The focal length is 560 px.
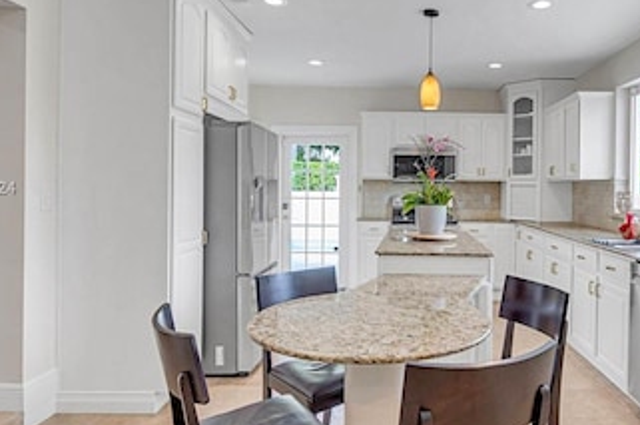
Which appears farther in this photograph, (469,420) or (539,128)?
(539,128)

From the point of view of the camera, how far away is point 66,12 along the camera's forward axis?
10.7 ft

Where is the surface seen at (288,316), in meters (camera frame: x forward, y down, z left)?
(2.01, 0.36, 0.10)

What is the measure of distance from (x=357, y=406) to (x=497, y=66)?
4215 mm

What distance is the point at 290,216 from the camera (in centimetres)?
679

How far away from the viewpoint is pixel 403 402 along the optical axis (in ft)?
4.08

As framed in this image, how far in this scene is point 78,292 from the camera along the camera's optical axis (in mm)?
3320

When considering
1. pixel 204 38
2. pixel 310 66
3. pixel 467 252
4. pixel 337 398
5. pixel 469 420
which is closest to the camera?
pixel 469 420

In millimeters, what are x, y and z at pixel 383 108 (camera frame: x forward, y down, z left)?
(6646, -1254, -799)

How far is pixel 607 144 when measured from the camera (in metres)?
4.71

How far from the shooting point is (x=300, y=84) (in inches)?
262

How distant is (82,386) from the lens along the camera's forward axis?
3338 mm

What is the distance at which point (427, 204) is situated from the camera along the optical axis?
11.4 feet

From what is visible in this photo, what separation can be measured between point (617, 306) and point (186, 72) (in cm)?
297

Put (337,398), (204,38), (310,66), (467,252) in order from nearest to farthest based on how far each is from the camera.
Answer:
(337,398) → (467,252) → (204,38) → (310,66)

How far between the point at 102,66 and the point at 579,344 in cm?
373

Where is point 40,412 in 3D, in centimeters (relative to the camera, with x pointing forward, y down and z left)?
(324, 104, 143)

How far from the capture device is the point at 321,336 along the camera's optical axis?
5.69ft

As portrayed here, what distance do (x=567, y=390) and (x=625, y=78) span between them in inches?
105

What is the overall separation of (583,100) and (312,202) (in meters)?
3.31

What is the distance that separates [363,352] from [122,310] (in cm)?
211

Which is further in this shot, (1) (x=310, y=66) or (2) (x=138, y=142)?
(1) (x=310, y=66)

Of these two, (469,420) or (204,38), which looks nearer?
(469,420)
